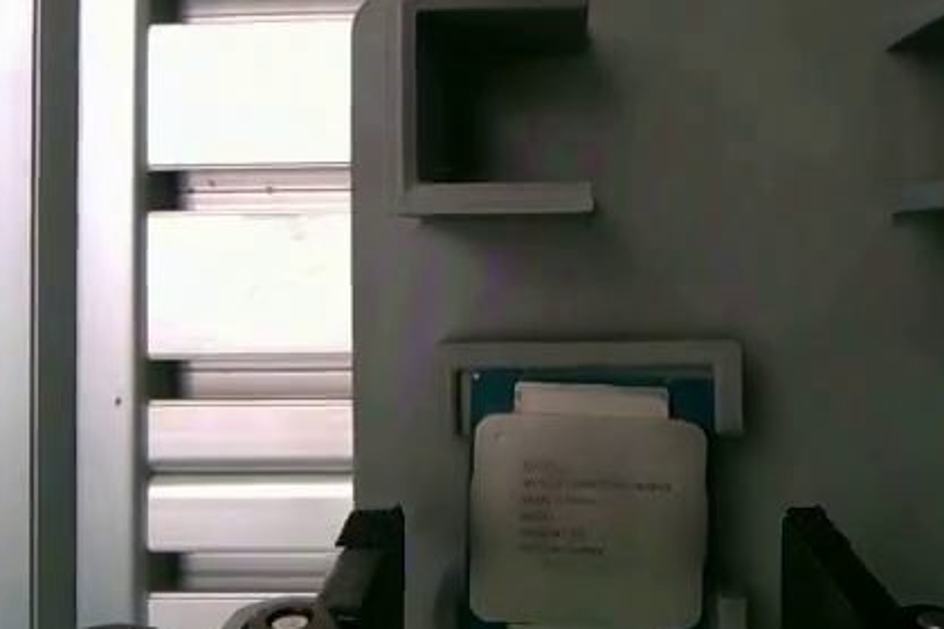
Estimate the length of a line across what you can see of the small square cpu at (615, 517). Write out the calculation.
Physical size ≈ 4.3 cm
Edges: (471, 513), (707, 520)
Size in pixels = √((707 − 471)² + (520 − 513)²) = 236 px
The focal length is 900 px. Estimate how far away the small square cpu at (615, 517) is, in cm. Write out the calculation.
Distance = focal length × physical size ÷ size in pixels = 900 × 4.3 ÷ 236 = 16.4 cm
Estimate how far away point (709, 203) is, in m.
0.179
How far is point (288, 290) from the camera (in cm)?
18.7
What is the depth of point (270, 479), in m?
0.186
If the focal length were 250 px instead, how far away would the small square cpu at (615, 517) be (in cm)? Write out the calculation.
Distance = focal length × physical size ÷ size in pixels = 250 × 4.3 ÷ 236 = 4.6 cm
